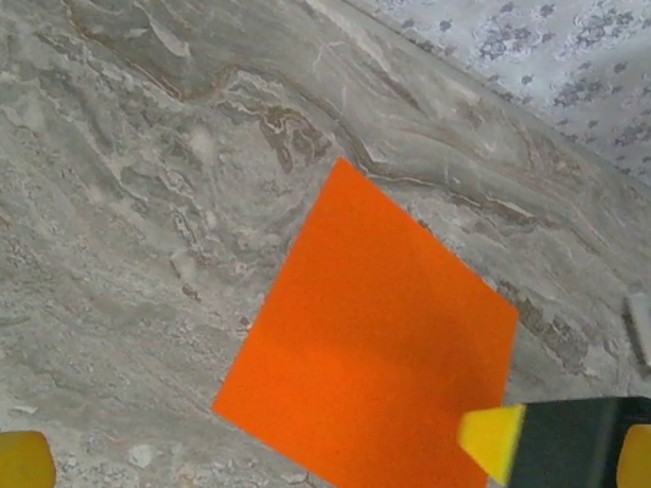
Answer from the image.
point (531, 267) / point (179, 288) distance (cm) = 32.0
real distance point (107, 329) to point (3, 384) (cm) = 4.9
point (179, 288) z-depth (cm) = 29.3
